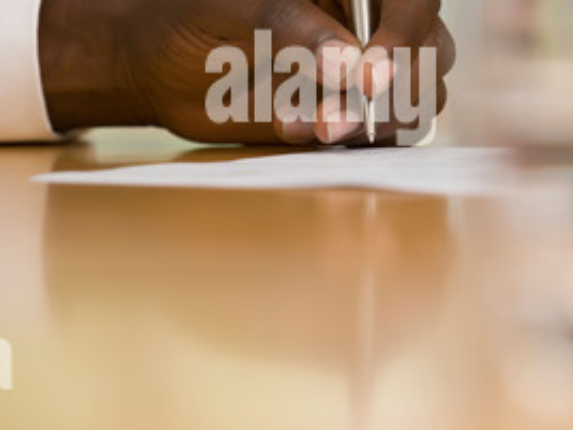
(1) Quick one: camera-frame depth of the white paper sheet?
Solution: Maybe 88.5 centimetres.
